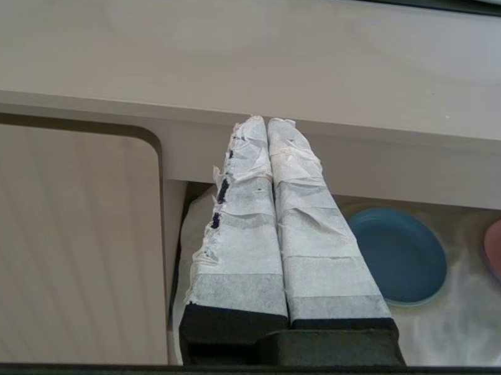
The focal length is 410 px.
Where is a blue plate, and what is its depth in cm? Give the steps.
Location: (401, 249)
Opposite edges: (380, 208), (426, 300)
Apparent size = √((426 - 380)² + (300 - 208)²) = 103 px
Real size ≈ 18.4 cm
Depth = focal length × real size / apparent size = 410 × 18.4 / 103 = 73.2 cm
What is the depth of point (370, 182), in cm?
41.0
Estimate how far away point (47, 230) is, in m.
0.455
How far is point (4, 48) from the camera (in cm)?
38.2
